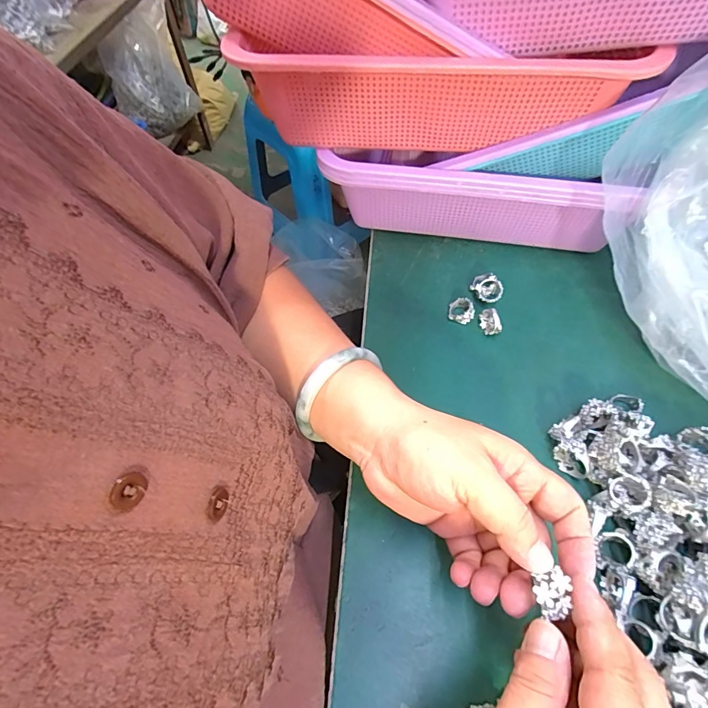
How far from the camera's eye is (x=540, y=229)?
1.239 ft

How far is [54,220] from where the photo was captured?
0.15 m

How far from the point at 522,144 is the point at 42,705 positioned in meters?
0.39

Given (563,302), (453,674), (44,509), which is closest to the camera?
(44,509)

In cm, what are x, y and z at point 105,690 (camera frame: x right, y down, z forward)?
(-7.5, 10.1, 12.5)

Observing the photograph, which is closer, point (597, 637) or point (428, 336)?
point (597, 637)

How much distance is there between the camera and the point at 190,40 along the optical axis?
2233mm

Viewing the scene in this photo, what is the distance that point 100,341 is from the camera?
14.9 cm

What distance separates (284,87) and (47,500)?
0.994 ft

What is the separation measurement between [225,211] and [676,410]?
0.36 m

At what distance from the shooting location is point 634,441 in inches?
10.77

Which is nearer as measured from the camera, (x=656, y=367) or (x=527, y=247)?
(x=656, y=367)

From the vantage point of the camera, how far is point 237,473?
179 mm

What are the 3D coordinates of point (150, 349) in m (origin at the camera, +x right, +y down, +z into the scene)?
(-0.080, -0.002, 0.162)

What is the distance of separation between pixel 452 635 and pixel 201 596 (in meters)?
0.16

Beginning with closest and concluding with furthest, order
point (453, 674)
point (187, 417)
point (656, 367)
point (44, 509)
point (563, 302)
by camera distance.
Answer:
point (44, 509), point (187, 417), point (453, 674), point (656, 367), point (563, 302)

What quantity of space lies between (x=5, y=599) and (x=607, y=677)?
0.667ft

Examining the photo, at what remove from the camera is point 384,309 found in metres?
0.38

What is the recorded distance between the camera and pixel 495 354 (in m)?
0.35

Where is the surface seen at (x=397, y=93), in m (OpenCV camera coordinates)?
(0.031, -0.184, 0.292)

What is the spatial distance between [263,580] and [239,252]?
19.0 centimetres

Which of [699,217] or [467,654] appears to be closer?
[467,654]

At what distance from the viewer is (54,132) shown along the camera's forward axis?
16.4cm
